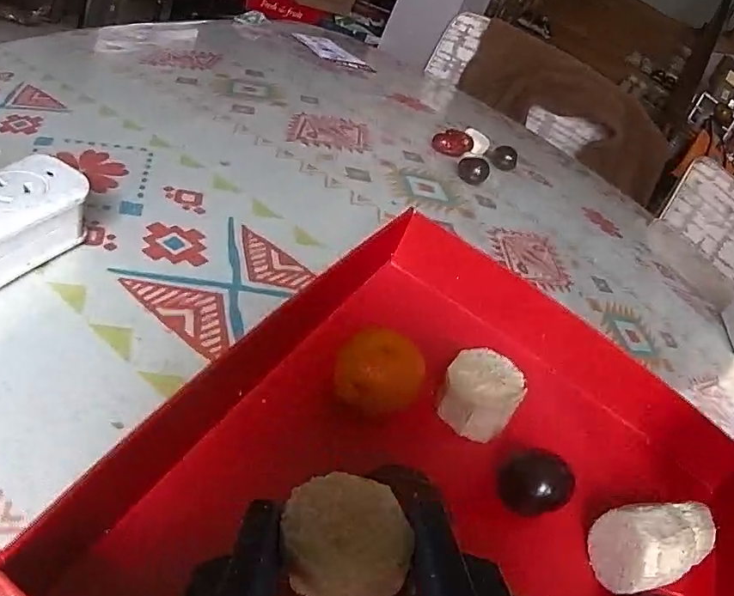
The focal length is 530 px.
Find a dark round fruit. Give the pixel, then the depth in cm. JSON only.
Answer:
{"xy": [535, 480], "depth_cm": 17.2}

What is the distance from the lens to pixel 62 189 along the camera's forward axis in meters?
0.194

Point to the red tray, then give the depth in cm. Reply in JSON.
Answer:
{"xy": [579, 386], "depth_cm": 25.7}

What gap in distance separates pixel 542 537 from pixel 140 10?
139.39 inches

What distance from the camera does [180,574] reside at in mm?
121

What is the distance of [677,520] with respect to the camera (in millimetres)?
164

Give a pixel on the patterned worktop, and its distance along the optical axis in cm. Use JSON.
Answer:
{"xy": [196, 141], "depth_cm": 32.4}

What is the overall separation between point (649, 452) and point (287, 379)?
0.194 metres

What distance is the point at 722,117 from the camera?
7.398ft

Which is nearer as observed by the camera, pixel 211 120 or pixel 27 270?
pixel 27 270

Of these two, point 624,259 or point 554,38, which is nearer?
point 624,259

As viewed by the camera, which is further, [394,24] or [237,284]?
[394,24]

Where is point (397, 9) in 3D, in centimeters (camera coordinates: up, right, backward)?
(148.7, 16.4, -241.4)

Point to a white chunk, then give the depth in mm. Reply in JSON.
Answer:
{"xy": [482, 392], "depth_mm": 193}

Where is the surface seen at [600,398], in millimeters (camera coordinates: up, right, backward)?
(-49, 123, -254)

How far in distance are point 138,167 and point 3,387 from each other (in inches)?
6.64

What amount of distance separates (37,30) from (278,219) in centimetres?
344.1

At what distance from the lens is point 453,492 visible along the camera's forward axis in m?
0.178

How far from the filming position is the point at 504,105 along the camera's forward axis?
35.48 inches

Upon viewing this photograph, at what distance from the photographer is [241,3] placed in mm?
3005

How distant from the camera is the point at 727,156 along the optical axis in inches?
91.61
